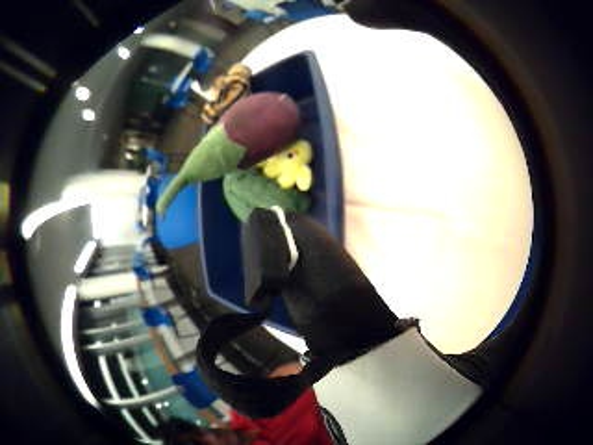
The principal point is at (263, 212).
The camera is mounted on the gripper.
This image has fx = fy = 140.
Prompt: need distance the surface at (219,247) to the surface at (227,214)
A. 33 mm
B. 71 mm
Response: B. 71 mm

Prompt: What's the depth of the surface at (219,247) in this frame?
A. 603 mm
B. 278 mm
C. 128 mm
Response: B. 278 mm

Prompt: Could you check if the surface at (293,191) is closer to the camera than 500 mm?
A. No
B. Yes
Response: B. Yes

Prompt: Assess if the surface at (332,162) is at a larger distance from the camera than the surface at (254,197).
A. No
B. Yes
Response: A. No

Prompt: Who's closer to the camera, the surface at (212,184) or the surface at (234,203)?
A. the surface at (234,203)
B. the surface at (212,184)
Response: A. the surface at (234,203)

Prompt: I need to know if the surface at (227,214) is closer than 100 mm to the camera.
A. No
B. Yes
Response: A. No

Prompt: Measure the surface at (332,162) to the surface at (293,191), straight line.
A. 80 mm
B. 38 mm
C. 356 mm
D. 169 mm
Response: A. 80 mm

